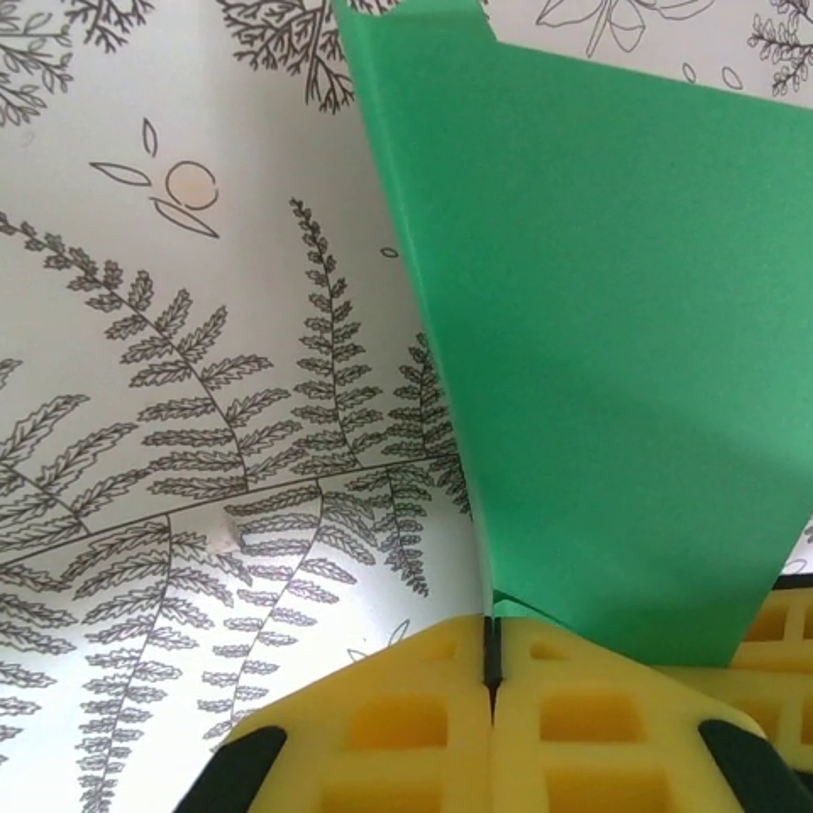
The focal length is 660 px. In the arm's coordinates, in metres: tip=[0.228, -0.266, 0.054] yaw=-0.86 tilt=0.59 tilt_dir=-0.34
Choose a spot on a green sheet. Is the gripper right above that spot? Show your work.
Green sheet: pixel (661, 339)
Going straight down, the gripper lands at: (386, 554)
Gap right in the image ≈ 0.024 m
Gap up in the image ≈ 0.042 m
Image right, in the arm's axes = (cos(yaw), sin(yaw)) = (cos(-0.86), sin(-0.86)) = (0.652, -0.758)
Image up, in the arm's axes = (-sin(yaw), cos(yaw)) = (0.758, 0.652)
Move = gap right × image right + gap up × image up = 0.024 × (0.652, -0.758) + 0.042 × (0.758, 0.652) = (0.047, 0.009) m
Target = tip + move = (0.228, -0.266) + (0.047, 0.009) = (0.275, -0.257) m
Length of the move = √(0.047² + 0.009²) = 0.048 m
Lined up (within 0.02 m)? 0.048 ≥ 0.02, so no
